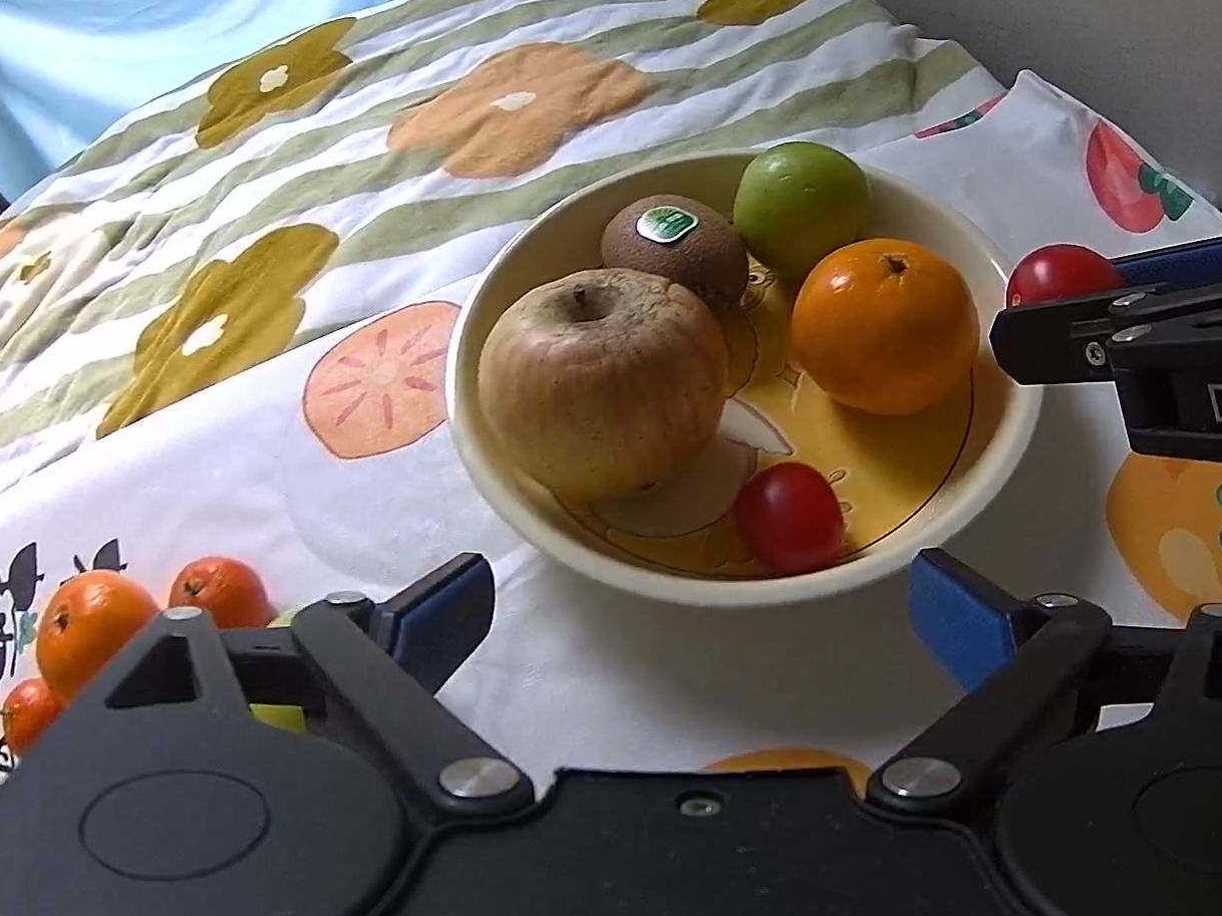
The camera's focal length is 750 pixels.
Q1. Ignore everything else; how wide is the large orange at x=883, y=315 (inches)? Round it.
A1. Close to 2 in.

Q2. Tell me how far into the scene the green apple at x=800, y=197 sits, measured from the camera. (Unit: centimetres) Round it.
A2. Maybe 27 cm.

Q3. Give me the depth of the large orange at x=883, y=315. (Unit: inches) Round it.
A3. It's roughly 9 in from the lens.

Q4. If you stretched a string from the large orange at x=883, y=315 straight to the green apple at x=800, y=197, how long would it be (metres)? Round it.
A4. About 0.07 m apart.

